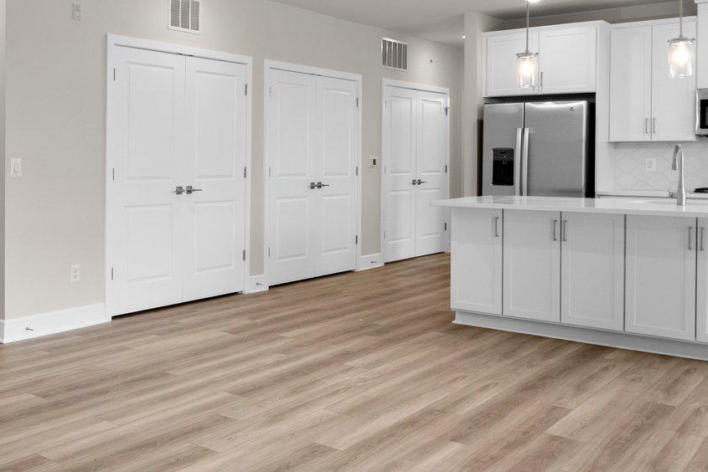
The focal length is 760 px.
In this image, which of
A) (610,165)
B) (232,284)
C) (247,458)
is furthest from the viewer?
(610,165)

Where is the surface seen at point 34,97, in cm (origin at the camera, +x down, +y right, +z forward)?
(-99, -228, 504)

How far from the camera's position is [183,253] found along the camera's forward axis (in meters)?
6.54

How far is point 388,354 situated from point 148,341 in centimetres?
162

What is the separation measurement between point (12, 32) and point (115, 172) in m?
1.39

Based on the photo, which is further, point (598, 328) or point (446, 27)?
point (446, 27)

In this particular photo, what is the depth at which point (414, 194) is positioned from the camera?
32.9 feet

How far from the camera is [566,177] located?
331 inches

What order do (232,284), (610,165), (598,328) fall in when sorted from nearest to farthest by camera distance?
(598,328) < (232,284) < (610,165)

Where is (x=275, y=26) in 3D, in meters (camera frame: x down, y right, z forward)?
(-2.11, -0.81, 7.49)

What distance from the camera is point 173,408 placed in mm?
3899

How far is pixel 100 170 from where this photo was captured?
563cm

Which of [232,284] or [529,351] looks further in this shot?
[232,284]

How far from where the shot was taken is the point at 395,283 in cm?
823

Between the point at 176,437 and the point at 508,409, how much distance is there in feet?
5.68

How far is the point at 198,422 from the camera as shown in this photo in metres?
3.73

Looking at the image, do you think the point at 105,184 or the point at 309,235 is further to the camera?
the point at 309,235

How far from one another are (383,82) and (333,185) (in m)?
1.63

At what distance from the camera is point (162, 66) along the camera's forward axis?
6144 millimetres

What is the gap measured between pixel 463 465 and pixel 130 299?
3.41 m

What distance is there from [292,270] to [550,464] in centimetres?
463

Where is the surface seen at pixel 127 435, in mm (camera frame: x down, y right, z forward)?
(921, -1057, 3480)

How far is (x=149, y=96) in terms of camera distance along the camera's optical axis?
603 cm
